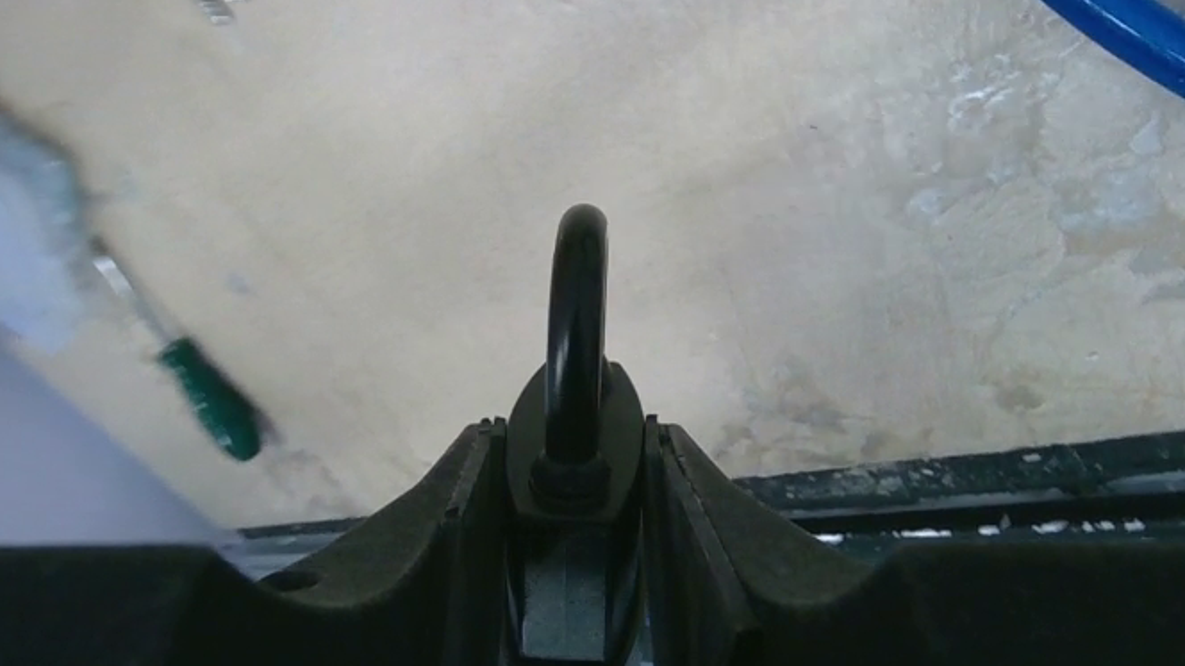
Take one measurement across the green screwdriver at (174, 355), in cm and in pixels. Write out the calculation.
True span ≈ 14.7 cm
Endpoints: (92, 262), (258, 451)
Span in pixels = √((258 − 92)² + (451 − 262)²) = 252 px
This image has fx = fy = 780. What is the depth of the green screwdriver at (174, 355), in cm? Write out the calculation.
Distance from the camera = focal length × true span ÷ span in pixels = 780 × 14.7 ÷ 252 = 45.5 cm
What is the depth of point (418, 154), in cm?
28.8
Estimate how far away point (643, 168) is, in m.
0.252
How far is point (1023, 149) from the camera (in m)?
0.200
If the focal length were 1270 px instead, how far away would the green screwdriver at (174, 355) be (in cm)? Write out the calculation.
Distance from the camera = focal length × true span ÷ span in pixels = 1270 × 14.7 ÷ 252 = 74.1 cm
